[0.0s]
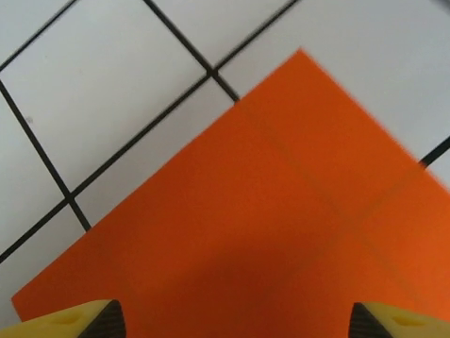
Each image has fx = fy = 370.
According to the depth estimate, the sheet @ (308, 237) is 16.0 cm from the camera.
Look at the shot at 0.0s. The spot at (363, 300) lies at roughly 14.9 cm from the camera.
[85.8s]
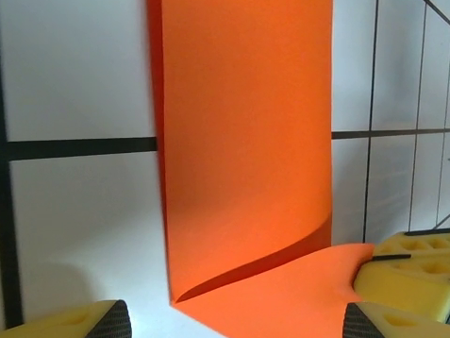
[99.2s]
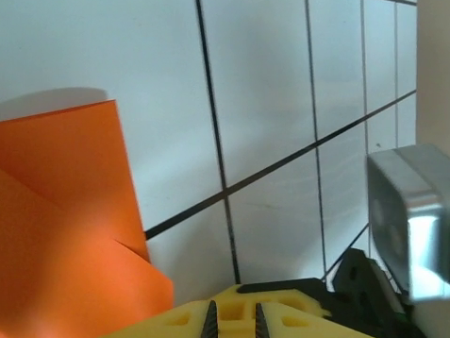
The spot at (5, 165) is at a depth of 9.9 cm.
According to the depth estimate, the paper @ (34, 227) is 10.3 cm from the camera.
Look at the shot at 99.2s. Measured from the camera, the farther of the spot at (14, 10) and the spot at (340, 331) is the spot at (14, 10).
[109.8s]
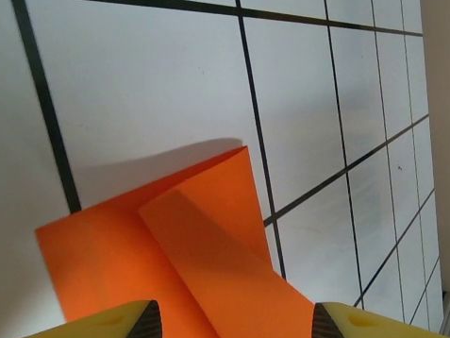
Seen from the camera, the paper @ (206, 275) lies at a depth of 13.9 cm.
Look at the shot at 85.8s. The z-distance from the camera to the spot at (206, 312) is 12.6 cm.
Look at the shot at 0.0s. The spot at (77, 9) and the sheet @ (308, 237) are 18.8 cm apart.
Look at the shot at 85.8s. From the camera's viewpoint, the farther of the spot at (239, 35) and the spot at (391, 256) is the spot at (391, 256).
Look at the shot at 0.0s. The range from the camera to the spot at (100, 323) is 8.0 cm.
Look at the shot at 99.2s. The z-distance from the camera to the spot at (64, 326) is 10.6 cm.
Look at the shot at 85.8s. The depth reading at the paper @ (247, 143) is 13.2 cm.
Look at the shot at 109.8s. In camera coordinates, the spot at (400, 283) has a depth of 36.3 cm.
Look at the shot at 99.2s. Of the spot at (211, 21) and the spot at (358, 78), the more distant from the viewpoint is the spot at (358, 78).
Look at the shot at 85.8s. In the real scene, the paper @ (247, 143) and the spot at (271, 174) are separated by 1.9 cm, point to point.
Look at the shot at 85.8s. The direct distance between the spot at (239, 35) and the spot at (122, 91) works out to 4.9 cm.
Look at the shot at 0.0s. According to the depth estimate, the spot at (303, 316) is 15.4 cm from the camera.
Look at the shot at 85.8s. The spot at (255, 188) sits 13.8 cm from the camera.
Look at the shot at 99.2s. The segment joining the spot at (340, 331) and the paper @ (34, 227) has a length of 8.3 cm.
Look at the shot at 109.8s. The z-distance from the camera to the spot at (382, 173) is 32.8 cm.
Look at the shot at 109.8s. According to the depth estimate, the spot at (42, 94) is 10.3 cm from the camera.
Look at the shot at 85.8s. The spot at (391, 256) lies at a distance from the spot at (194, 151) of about 10.7 cm.
